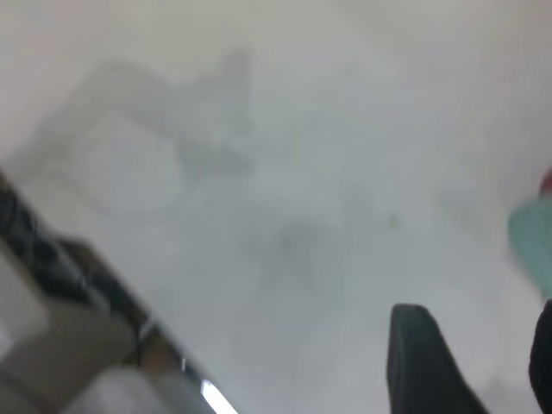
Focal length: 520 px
10 in — is the surface at (x=402, y=165) closer than that to the camera?
no
Which is closest to the camera between the surface at (x=442, y=352) and the surface at (x=111, y=300)? Reply in plain English.
Comparing the surface at (x=442, y=352) with the surface at (x=111, y=300), the nearer to the camera is the surface at (x=442, y=352).
Report the depth value at the surface at (x=462, y=297). Roughly is fine. Reply in plain English.
The z-distance from the camera to the surface at (x=462, y=297) is 19 in.
Figure out whether the surface at (x=82, y=167) or the surface at (x=382, y=356) is nearer the camera. Reply in plain English.
The nearer to the camera, of the surface at (x=382, y=356) and the surface at (x=82, y=167), is the surface at (x=382, y=356).
What's the straight distance from the surface at (x=462, y=297) over to the surface at (x=442, y=352)? Roughly is fine. Reply in plain English.
distance from the surface at (x=462, y=297) to the surface at (x=442, y=352) is roughly 16 in
Find the distance between the surface at (x=402, y=165) and the surface at (x=372, y=257). Roughly is fine. Reply in plain English.
As the crow flies, the surface at (x=402, y=165) to the surface at (x=372, y=257) is 4 in.
Work out how far the surface at (x=372, y=257) is from the camera's viewpoint. Roughly is fine. Reply in plain English.
The surface at (x=372, y=257) appears at a camera distance of 20 in.
